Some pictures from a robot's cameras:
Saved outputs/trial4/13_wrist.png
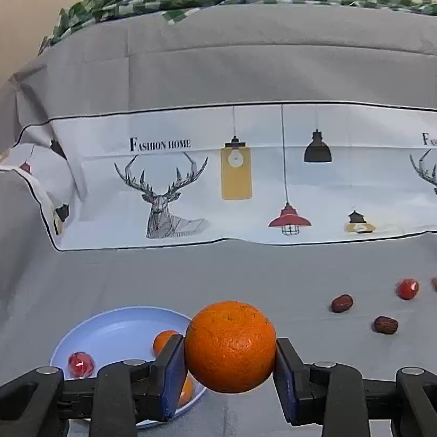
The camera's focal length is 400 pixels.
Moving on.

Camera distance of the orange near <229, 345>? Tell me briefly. Roughly 0.125 m.
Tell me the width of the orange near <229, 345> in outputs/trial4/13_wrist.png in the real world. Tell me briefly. About 0.030 m, judging by the image.
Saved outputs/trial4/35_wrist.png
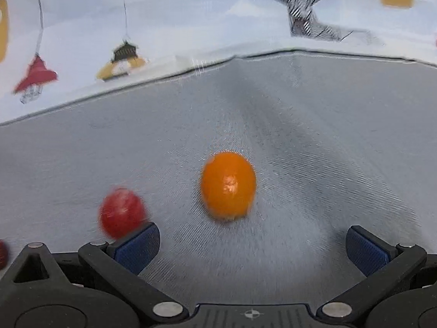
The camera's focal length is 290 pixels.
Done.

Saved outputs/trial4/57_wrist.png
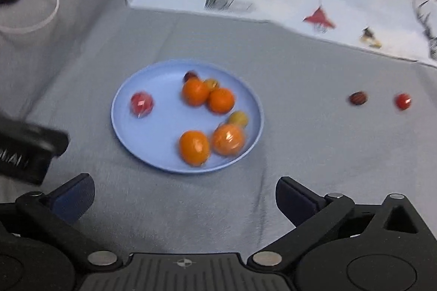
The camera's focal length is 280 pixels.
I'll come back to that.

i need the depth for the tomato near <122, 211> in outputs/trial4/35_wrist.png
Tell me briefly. I'd estimate 0.157 m.
